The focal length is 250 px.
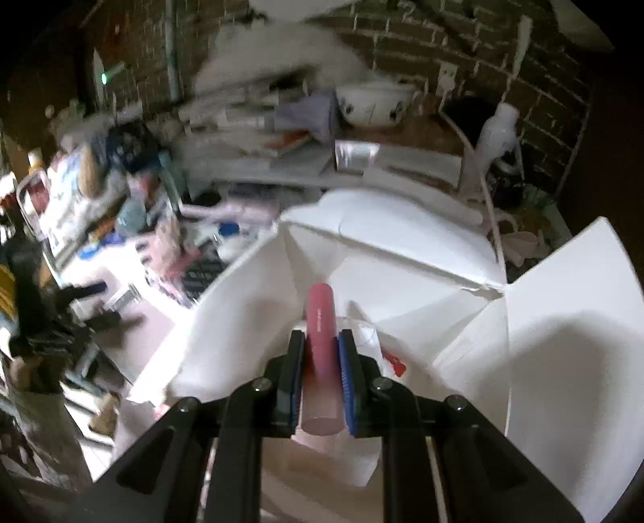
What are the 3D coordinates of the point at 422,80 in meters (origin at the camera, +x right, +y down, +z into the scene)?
(0.223, -0.428, 0.391)

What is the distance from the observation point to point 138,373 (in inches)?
8.23

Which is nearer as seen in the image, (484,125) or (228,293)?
(228,293)

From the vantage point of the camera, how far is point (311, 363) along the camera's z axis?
0.368ft

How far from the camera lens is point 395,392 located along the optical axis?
0.076 meters

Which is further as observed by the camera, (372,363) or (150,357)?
(150,357)

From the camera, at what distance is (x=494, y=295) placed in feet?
0.375

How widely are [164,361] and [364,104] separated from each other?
32.4cm

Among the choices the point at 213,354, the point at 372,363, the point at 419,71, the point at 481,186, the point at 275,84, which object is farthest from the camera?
the point at 419,71

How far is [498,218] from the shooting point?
0.230 meters

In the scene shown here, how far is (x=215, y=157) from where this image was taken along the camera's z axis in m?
0.357

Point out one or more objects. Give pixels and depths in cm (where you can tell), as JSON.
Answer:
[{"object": "pink tube", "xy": [320, 322], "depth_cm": 13.1}, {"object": "box", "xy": [563, 322]}]

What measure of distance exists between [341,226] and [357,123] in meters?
0.215

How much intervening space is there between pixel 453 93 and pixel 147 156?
64.8 centimetres

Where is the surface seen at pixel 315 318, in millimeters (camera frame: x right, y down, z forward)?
(-3, 25, 134)

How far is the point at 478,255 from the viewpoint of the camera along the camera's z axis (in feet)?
0.433

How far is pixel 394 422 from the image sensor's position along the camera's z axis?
0.061 metres

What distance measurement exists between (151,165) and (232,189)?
0.201m
